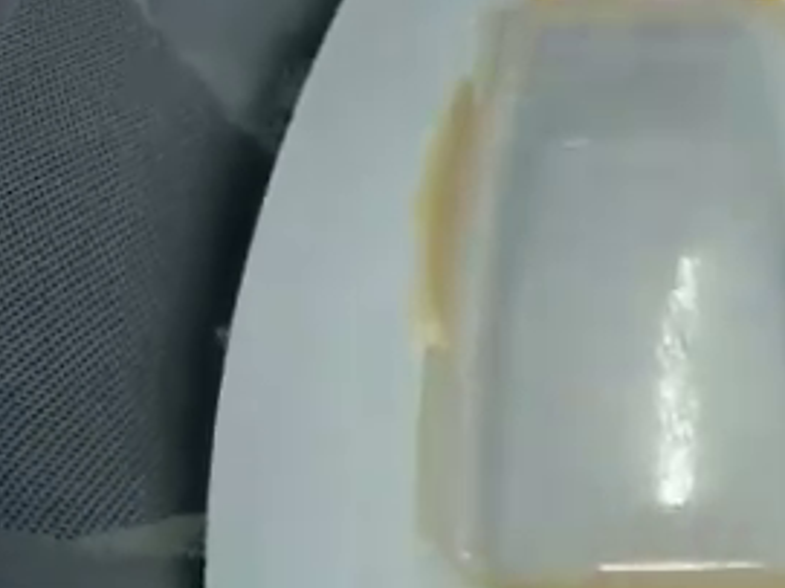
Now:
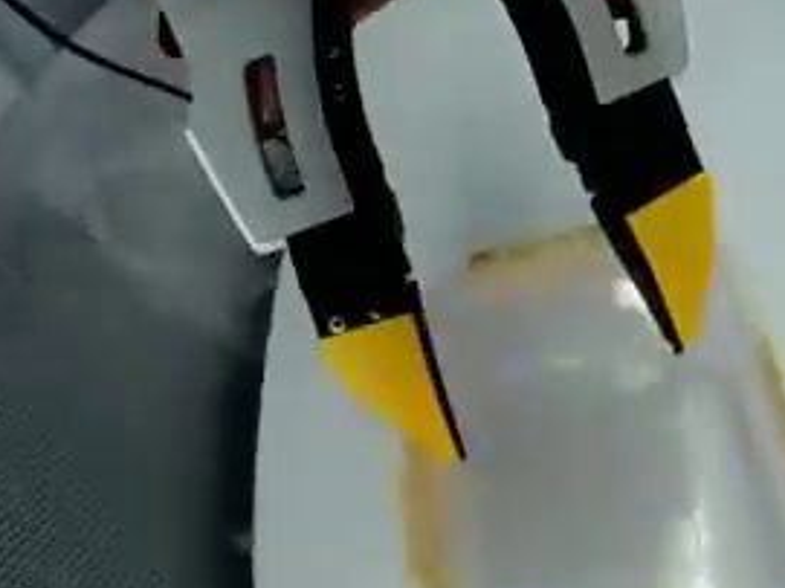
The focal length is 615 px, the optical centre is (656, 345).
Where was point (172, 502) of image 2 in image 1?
[157, 284]
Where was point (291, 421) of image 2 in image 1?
[294, 208]
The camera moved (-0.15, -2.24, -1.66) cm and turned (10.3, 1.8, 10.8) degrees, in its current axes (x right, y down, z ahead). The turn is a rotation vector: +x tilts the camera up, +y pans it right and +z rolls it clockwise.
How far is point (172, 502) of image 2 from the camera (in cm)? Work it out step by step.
Same point in image 1: (157, 284)
Lens distortion: too large to triangulate
Depth by eye ≈ 22.5 cm
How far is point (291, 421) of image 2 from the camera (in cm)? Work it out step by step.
Same point in image 1: (294, 208)
Lens distortion: too large to triangulate
Depth by eye ≈ 24.8 cm
